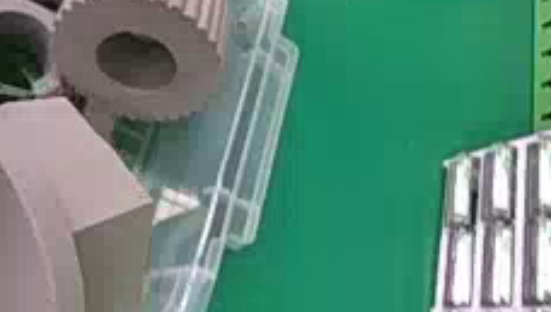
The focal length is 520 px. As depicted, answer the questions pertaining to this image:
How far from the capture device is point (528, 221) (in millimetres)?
476

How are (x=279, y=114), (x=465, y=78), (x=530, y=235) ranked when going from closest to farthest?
(x=279, y=114) → (x=530, y=235) → (x=465, y=78)

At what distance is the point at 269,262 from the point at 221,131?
178mm

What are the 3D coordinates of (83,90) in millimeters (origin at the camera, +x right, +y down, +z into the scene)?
(-127, -43, 335)

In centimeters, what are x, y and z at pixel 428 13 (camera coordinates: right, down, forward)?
(18.7, -17.6, 65.0)

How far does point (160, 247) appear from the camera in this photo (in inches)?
12.05

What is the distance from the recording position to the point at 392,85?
1.913ft

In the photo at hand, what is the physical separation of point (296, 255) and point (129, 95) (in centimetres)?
21.1

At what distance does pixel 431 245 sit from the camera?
1.815 ft

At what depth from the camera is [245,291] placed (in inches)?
16.82

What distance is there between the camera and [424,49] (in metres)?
0.63

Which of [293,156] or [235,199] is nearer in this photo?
[235,199]

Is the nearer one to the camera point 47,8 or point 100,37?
point 100,37

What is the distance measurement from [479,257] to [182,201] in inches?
12.65

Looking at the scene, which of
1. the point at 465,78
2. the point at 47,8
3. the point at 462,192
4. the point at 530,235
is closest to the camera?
the point at 47,8

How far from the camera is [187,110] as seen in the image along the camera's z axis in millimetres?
346

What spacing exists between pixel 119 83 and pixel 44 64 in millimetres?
80

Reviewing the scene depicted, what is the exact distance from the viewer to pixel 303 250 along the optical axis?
0.47 metres

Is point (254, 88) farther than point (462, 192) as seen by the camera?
No

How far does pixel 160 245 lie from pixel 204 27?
0.424 feet

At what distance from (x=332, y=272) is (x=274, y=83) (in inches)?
8.81

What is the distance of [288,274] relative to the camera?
45.4cm

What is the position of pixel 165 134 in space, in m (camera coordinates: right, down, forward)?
(-0.083, -0.017, 0.389)
